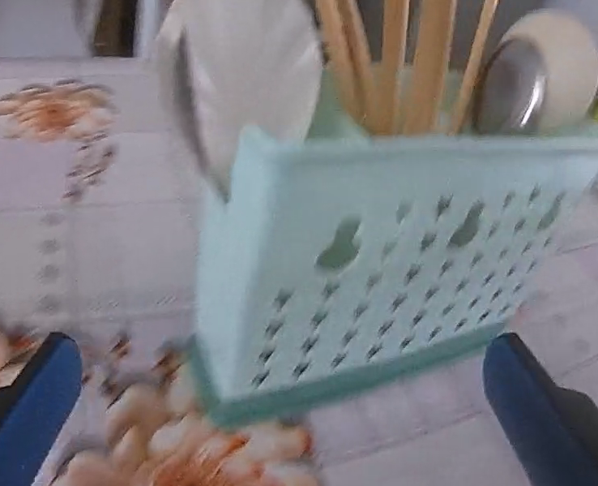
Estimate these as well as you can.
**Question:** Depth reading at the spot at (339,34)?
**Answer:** about 17.8 cm

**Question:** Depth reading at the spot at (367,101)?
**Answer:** about 19.1 cm

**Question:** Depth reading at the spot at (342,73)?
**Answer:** about 18.9 cm

